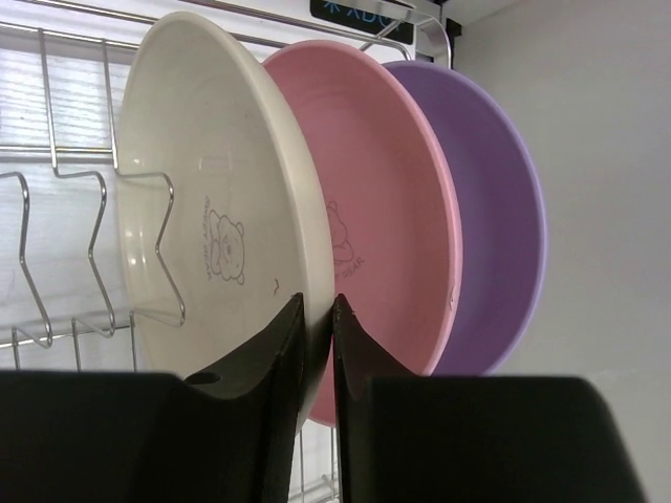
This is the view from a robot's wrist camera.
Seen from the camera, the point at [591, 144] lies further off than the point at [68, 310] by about 8.9 cm.
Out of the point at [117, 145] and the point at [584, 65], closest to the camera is the point at [117, 145].
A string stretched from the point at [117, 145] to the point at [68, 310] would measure 11.2 cm.
